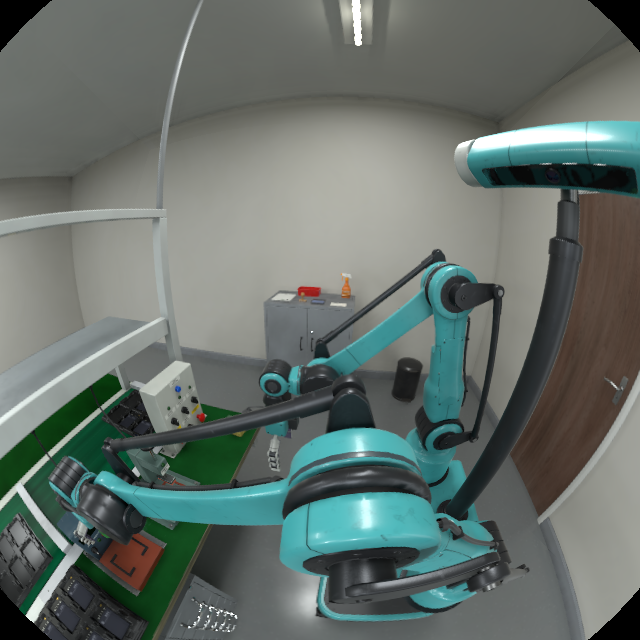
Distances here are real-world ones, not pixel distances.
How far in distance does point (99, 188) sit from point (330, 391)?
4420 millimetres

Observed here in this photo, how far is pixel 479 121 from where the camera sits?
1.572 metres

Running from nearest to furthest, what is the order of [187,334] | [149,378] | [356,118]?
[356,118] → [149,378] → [187,334]

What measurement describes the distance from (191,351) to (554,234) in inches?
151.96

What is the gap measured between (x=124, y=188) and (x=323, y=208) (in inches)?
107.84

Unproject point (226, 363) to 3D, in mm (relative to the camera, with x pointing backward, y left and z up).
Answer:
(-2812, 1107, -515)

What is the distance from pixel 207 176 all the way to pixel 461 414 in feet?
11.442

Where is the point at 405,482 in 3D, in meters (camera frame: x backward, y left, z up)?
(-0.117, -0.049, -0.092)

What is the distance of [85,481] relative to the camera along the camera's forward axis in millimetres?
180

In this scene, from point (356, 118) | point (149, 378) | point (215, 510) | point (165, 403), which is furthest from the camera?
point (149, 378)

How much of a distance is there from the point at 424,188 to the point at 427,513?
7.960ft

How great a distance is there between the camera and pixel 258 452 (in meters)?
1.625

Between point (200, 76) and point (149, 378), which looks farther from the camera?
point (149, 378)

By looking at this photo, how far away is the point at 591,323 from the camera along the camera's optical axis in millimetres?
836

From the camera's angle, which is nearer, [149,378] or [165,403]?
[165,403]

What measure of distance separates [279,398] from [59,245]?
194.39 inches

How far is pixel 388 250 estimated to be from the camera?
2.192 meters

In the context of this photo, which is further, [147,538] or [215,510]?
[147,538]

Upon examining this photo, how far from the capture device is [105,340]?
0.679 metres

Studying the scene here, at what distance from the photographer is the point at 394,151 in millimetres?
1866

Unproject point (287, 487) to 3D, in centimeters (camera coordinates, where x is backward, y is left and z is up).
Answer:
(-14.5, 2.2, -11.5)

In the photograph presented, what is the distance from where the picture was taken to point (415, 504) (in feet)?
0.339

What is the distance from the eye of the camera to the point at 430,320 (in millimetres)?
2345
